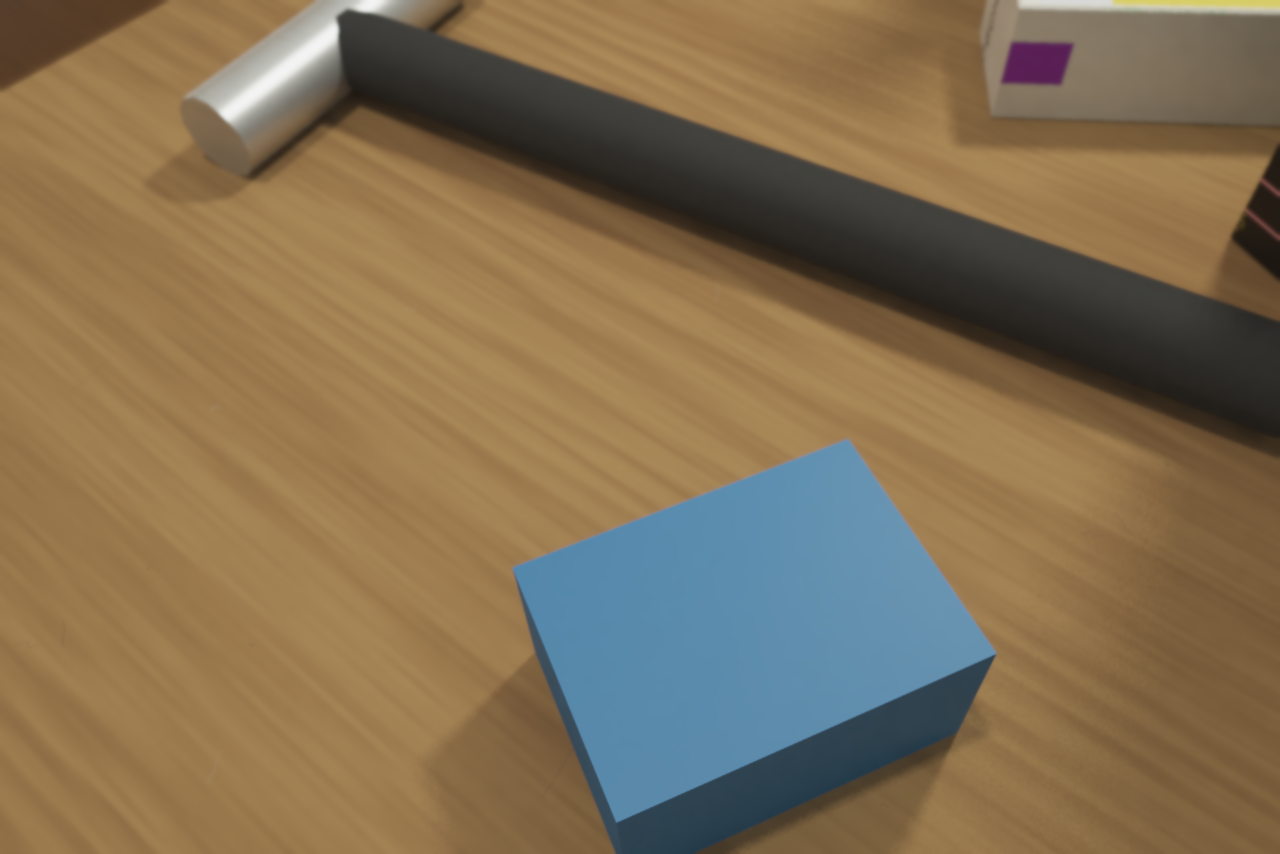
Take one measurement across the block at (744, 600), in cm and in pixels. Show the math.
Real size ≈ 6.0 cm
Opposite edges: (702, 495), (822, 794)
Size in the image = √((822 - 702)² + (794 - 495)²) = 322 px
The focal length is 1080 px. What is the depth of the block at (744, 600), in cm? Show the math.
Distance from the camera = focal length × real size / size in the image = 1080 × 6.0 / 322 = 20.1 cm
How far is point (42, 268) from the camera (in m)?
0.31
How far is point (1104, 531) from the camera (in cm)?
24.1
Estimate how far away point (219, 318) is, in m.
0.29
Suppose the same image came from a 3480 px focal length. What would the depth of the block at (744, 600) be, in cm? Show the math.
Distance from the camera = focal length × real size / size in the image = 3480 × 6.0 / 322 = 64.8 cm
